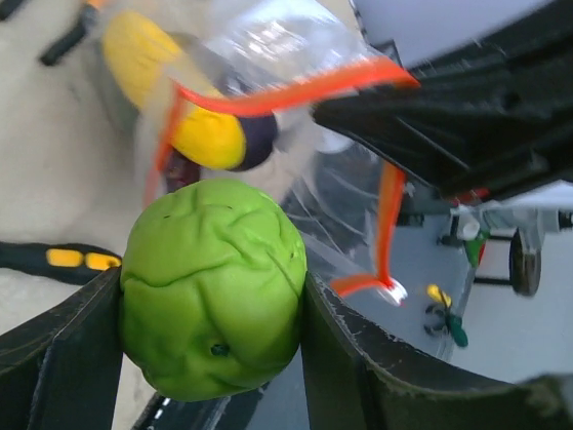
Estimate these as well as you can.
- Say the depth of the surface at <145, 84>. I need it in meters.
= 0.285
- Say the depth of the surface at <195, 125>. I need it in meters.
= 0.269
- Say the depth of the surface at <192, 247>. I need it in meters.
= 0.116
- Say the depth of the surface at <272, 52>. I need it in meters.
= 0.169
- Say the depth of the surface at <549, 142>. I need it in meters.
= 0.199
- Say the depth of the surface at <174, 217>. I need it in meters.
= 0.123
